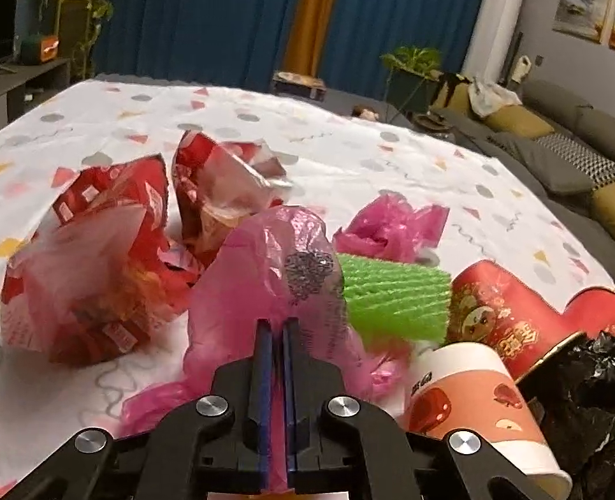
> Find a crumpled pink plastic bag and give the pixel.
<262, 264>
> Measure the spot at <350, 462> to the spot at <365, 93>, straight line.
roughly 3.44 m
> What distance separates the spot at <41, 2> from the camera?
1.43 m from the camera.
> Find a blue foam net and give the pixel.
No blue foam net in view, so I can't say.
